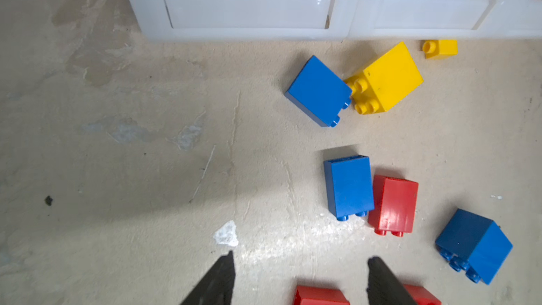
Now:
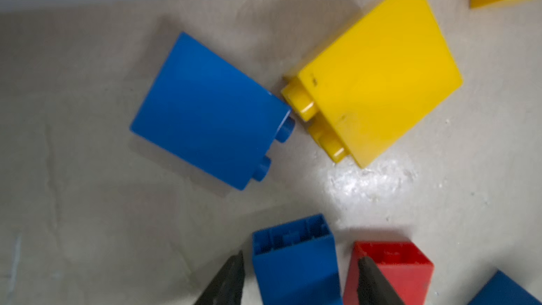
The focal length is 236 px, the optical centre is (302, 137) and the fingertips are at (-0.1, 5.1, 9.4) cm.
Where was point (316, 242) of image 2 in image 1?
[361, 159]
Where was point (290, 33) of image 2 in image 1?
[347, 62]
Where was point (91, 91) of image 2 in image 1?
[261, 78]
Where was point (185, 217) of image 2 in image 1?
[292, 147]
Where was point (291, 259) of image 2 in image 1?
[348, 168]
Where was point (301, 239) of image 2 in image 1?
[353, 158]
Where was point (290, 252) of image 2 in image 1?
[348, 163]
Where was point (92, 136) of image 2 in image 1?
[257, 99]
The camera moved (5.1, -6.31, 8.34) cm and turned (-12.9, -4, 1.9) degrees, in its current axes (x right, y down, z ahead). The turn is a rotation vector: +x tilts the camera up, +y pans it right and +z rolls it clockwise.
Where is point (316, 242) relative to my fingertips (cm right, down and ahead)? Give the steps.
Same point in image 1: (361, 159)
Lens distortion: small
With the camera's turn undone = (361, 159) rotated by (12.9, 4, -1.9) degrees = (379, 103)
Disparity in y = 103 - 242 = -139 px
Pixels from centre = 103 - 137 = -34 px
Depth = (focal length * move down - pixels from centre * move ahead) / disparity = (236 * (-6.31) - (-34) * 8.34) / (-139) = (-1489.16 - (-283.56)) / (-139) = -1205.6 / (-139) = 8.7 cm
Right of the camera ≈ 0.5 cm
Down from the camera ≈ 3.6 cm
Offset = (right, down, depth) - fingertips = (0.5, 3.6, 8.7) - (-0.1, 5.1, 9.4) = (0.6, -1.5, -0.7) cm
Between the fingers? maybe
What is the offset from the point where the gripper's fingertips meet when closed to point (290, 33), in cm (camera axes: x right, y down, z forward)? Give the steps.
Same point in image 1: (347, 62)
Lens distortion: small
With the camera's turn undone = (347, 62) rotated by (12.9, 4, -1.9) degrees = (366, -6)
Disparity in x = 366 - 290 = 76 px
Pixels from centre = 366 - 302 = 64 px
Depth = (focal length * move right - pixels from centre * move ahead) / disparity = (236 * 5.1 - 64 * 8.34) / 76 = (1203.6 - 533.76) / 76 = 669.84 / 76 = 8.8 cm
Right of the camera ≈ -0.5 cm
Down from the camera ≈ -3.6 cm
Offset = (right, down, depth) - fingertips = (-0.5, -3.6, 8.8) - (-0.1, 5.1, 9.4) = (-0.4, -8.7, -0.6) cm
Between the fingers? no
